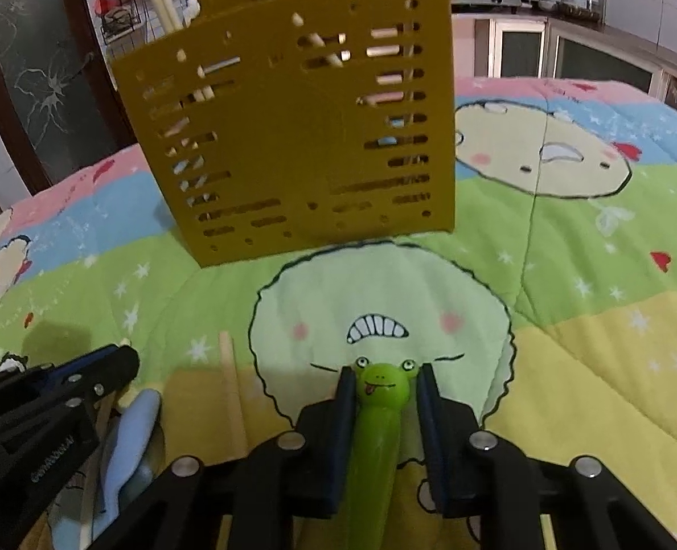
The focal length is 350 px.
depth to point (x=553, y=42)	997 mm
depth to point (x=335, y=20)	112 mm
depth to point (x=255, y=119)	142 mm
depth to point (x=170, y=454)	124 mm
